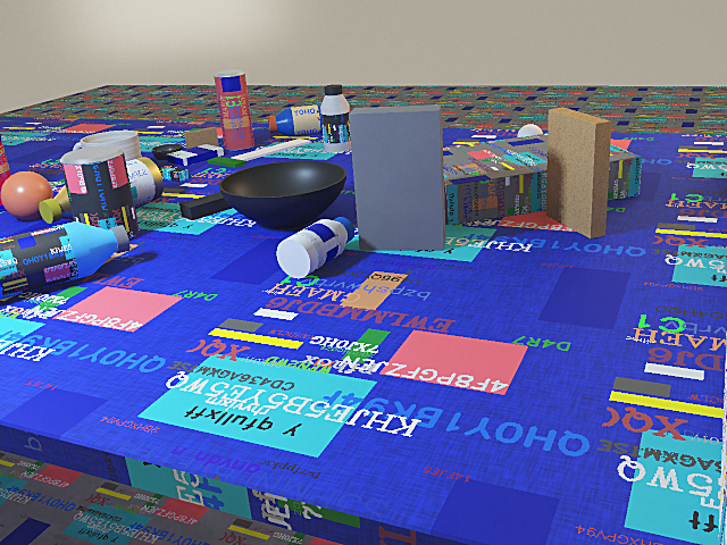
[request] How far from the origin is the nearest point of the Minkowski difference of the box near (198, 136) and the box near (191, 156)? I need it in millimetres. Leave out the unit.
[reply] 13
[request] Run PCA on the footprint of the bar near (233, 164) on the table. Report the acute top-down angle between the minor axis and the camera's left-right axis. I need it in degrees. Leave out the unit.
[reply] 49
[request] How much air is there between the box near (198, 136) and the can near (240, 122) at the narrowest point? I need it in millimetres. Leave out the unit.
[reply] 20
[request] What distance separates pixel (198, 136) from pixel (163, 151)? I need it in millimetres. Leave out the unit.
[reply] 74
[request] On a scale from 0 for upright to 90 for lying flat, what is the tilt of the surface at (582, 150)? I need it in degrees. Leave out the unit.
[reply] 0
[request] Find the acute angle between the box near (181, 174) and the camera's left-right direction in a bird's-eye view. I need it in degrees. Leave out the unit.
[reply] 39
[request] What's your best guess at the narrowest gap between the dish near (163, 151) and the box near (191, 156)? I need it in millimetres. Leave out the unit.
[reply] 7
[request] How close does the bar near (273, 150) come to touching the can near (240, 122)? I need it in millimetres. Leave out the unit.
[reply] 25
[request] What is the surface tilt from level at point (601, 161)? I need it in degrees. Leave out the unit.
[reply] 90
